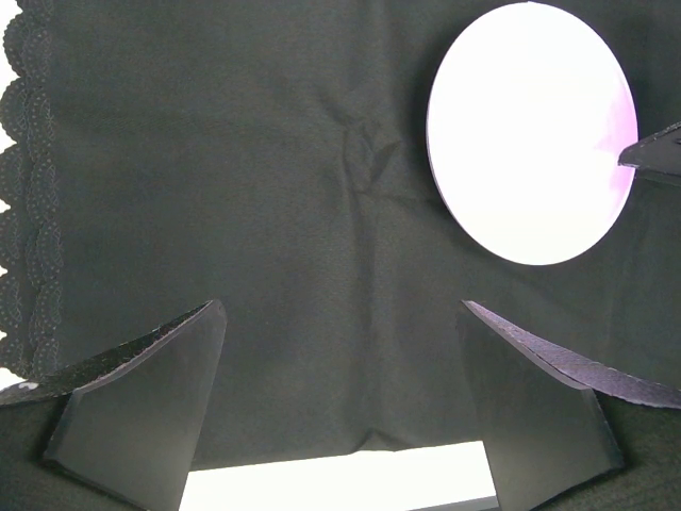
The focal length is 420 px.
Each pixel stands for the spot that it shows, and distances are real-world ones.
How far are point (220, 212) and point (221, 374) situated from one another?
0.354 ft

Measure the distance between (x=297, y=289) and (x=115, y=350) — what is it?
7.73 inches

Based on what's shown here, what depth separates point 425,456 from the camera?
330mm

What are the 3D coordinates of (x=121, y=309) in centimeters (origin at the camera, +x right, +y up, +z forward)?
(-13.9, -3.0, 26.0)

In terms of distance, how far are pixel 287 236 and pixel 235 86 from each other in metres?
0.105

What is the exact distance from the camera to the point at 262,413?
11.37 inches

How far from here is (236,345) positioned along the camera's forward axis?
0.282 metres

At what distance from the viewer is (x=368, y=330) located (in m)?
0.310

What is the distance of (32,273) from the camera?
0.245 meters

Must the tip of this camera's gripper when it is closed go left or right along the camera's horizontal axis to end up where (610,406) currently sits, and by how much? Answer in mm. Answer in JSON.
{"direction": "right", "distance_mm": 42}

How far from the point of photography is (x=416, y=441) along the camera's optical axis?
326 mm

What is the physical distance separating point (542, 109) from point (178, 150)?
28.7 cm

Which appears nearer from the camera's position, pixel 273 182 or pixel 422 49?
pixel 273 182

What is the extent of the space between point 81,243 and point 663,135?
407 mm

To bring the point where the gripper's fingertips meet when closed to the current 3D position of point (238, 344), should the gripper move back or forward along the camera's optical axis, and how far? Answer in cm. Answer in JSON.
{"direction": "forward", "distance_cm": 13.3}

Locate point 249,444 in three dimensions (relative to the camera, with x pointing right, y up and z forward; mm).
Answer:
(-65, -126, 287)

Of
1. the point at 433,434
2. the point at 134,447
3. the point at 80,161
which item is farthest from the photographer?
the point at 433,434

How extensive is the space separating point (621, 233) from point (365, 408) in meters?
0.283

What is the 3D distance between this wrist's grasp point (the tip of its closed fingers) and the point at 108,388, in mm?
84

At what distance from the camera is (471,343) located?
0.131 metres

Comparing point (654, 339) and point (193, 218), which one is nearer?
point (193, 218)

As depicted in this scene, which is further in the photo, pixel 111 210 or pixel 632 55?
pixel 632 55

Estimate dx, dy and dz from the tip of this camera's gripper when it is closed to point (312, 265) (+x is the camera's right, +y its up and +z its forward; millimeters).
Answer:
(-20, 15, 146)

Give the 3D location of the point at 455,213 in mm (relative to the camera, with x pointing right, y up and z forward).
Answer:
(82, 35, 303)

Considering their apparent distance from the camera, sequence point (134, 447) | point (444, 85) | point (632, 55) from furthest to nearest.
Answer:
1. point (632, 55)
2. point (444, 85)
3. point (134, 447)

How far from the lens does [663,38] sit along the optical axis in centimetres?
38.2

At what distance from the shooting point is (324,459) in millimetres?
306
